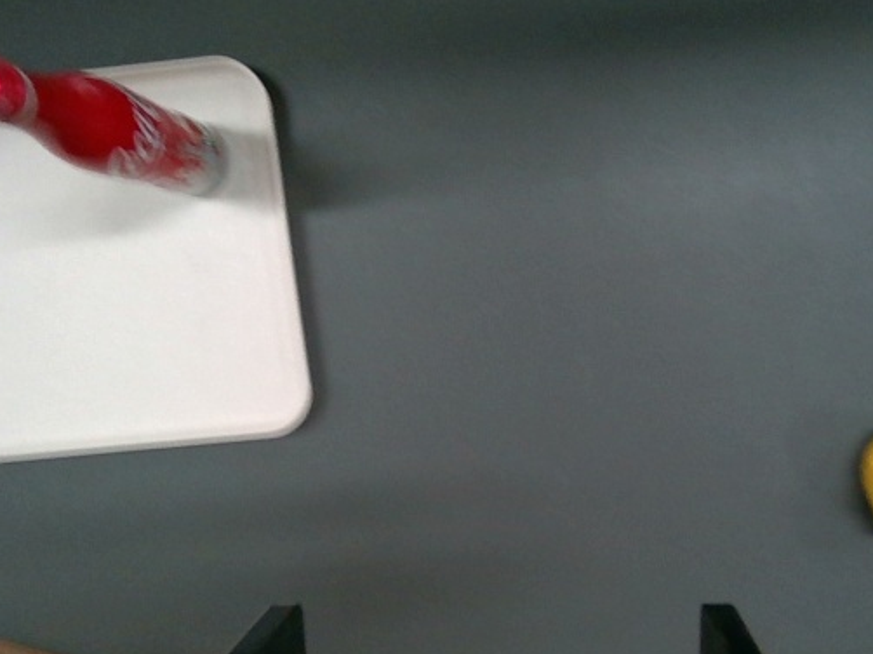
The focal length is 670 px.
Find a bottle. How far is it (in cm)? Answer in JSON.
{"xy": [86, 117], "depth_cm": 34.6}
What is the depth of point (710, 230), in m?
0.48
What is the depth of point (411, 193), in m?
0.48
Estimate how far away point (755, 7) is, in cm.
46.0
